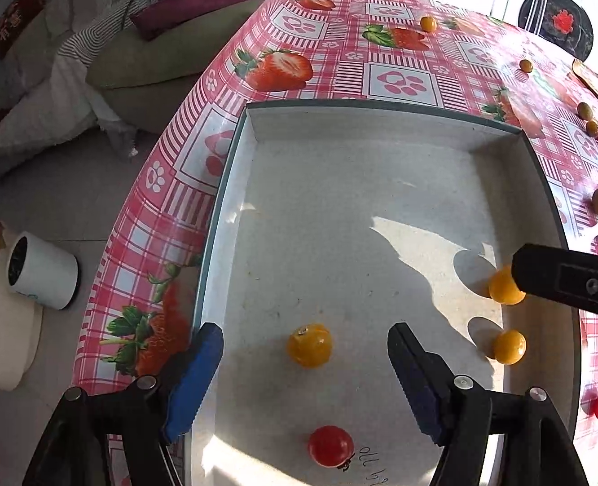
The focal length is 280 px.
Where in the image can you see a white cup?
[43,270]

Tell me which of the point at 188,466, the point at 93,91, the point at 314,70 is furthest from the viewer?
the point at 93,91

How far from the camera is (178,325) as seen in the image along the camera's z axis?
0.482 feet

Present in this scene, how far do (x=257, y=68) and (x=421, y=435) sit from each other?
315mm

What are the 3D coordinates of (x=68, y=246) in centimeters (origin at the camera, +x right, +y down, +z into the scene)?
(-100.4, 0.3, 90.1)

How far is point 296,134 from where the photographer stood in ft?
0.61

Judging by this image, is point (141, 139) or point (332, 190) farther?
point (141, 139)

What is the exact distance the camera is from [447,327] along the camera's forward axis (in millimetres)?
132

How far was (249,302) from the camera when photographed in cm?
15.1

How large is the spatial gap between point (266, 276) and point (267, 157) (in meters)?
0.09

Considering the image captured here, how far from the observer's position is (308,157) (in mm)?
186

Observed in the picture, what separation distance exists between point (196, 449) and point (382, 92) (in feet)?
0.97

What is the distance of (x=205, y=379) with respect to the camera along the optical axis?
8.8 cm

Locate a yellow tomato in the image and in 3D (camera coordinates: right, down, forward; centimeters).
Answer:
(309, 344), at (0.5, 4.6, 12.0)

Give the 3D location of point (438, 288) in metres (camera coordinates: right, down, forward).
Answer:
(0.079, 0.025, 0.141)

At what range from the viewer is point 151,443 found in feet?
0.16

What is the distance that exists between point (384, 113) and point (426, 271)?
0.11 meters

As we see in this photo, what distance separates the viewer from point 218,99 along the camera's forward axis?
194 millimetres

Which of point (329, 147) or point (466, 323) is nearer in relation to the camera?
point (466, 323)

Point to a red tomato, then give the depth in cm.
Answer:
(330, 445), 10.0 cm

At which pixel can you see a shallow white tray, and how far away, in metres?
(257, 125), 0.182 metres
